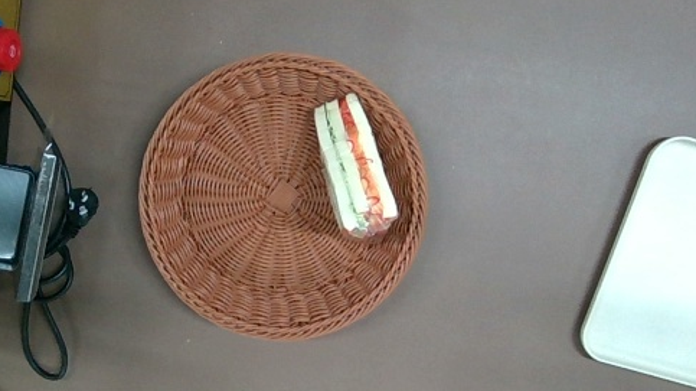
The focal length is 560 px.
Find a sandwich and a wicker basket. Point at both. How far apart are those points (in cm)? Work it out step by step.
Sandwich: pixel (356, 163), depth ≈ 51.7 cm
Wicker basket: pixel (231, 261), depth ≈ 61.3 cm
Difference across the image ≈ 15.7 cm
Depth difference = 61.3 - 51.7 = 9.6 cm
Straight-line distance = sqrt(difference across the image^2 + depth difference^2) = sqrt(15.7^2 + 9.6^2) = 18.4 cm
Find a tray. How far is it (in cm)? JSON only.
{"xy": [676, 277], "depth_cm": 62.7}
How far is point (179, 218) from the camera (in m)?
0.602
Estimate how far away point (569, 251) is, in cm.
62.5
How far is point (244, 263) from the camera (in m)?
0.613
